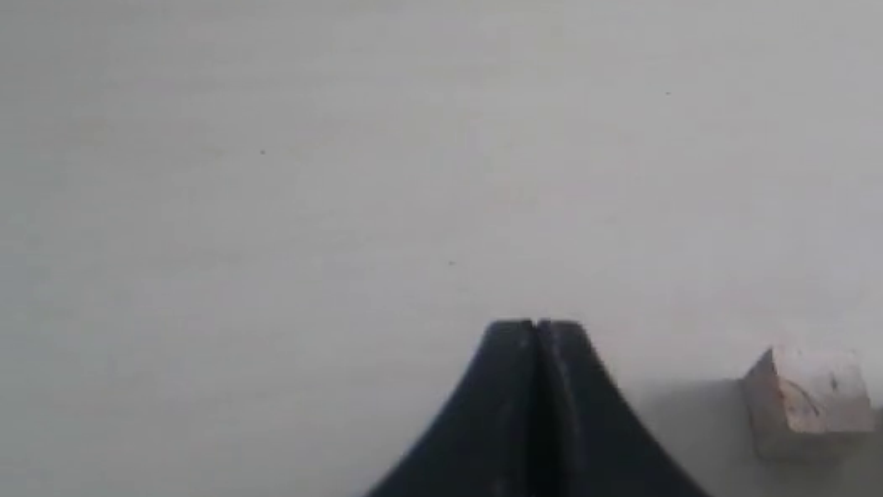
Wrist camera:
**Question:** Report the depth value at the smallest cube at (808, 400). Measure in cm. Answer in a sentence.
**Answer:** I'd say 36cm.

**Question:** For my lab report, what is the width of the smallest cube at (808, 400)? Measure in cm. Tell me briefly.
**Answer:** roughly 5cm

